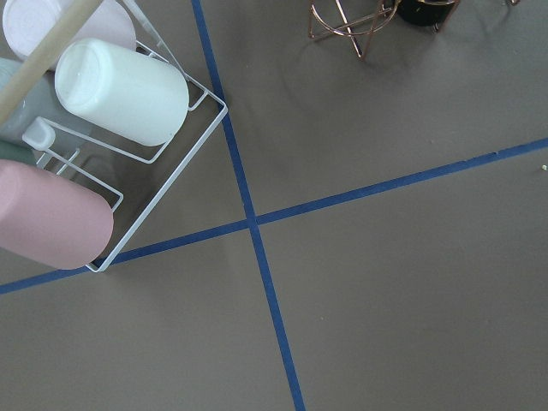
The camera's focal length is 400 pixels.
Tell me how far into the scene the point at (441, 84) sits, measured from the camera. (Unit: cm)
About 42.8 centimetres
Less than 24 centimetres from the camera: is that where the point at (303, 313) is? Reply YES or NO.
NO
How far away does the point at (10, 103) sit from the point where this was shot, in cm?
About 27.6 centimetres
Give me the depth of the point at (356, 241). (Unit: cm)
About 41.7 centimetres
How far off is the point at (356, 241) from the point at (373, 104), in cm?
About 14.9 centimetres
